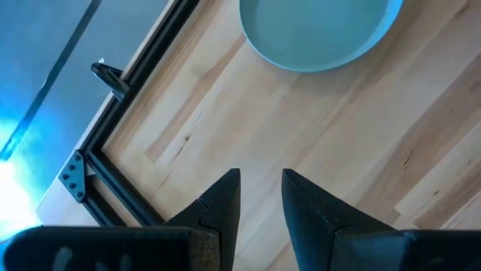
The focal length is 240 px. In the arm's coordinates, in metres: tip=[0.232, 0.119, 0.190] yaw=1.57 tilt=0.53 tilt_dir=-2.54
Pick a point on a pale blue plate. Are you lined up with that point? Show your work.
Pale blue plate: pixel (310, 35)
Spot straight below the gripper: (302, 164)
Offset right in the picture: about 0.013 m
Offset up in the picture: about 0.161 m
Picture right, in the arm's axes = (cos(yaw), sin(yaw)) = (cos(1.57), sin(1.57)) = (0.001, 1.000)
Picture up, in the arm's axes = (-sin(yaw), cos(yaw)) = (-1.000, 0.001)
Move = offset right * picture right + offset up * picture up = 0.013 * (0.001, 1.000) + 0.161 * (-1.000, 0.001) = (-0.161, 0.013) m
Goal = tip + move = (0.232, 0.119) + (-0.161, 0.013) = (0.071, 0.132) m
Length of the move = sqrt((-0.161)^2 + 0.013^2) = 0.162 m
Lined up (within 0.02 m)? 0.162 >= 0.02, so no
